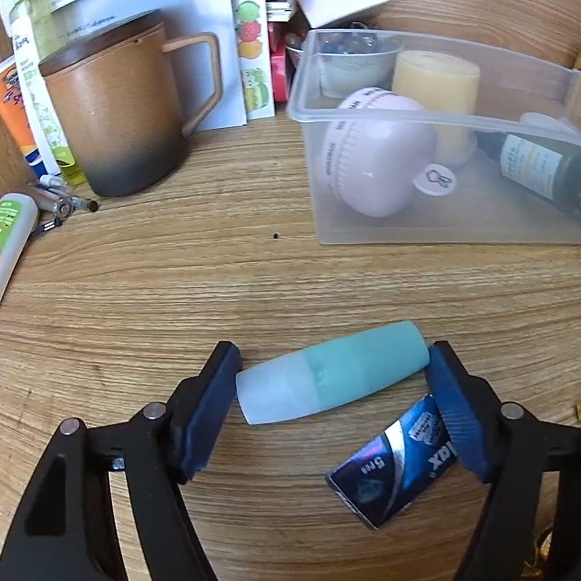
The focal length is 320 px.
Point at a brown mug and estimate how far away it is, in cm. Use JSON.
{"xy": [116, 114], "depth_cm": 14.0}
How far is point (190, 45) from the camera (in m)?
0.165
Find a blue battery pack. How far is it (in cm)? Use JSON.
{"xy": [398, 465], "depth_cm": 9.2}
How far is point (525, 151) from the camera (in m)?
0.108
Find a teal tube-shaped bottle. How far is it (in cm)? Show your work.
Location: (333, 378)
Opposite edges: (322, 342), (342, 405)
Apparent size = sqrt((342 - 322)^2 + (405 - 342)^2) = 66 px
Real size ≈ 2.3 cm
Distance from the camera = focal length * real size / apparent size = 320 * 2.3 / 66 = 11.2 cm
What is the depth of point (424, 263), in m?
0.154
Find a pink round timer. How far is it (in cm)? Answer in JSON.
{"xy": [372, 152], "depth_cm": 11.3}
